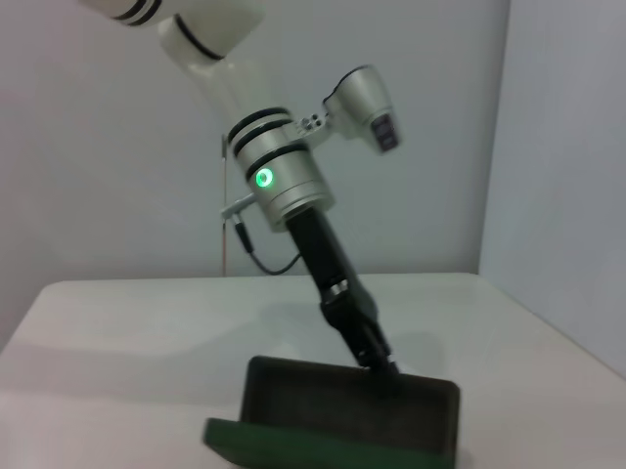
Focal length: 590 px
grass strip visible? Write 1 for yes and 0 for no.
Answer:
0
Does this frame include the case? Write 1 for yes and 0 for no.
Answer:
1
what is distance of point (196, 277) to the camera
Answer:
approximately 760 millimetres
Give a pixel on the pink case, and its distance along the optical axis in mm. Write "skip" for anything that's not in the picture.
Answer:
skip
